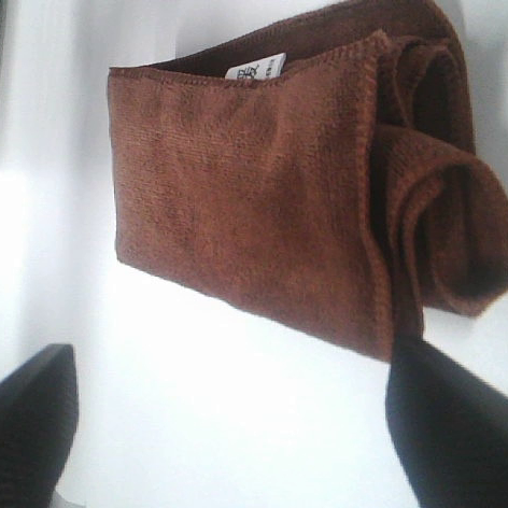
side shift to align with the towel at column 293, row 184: Right by 2.2cm.
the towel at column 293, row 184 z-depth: 17.2cm.
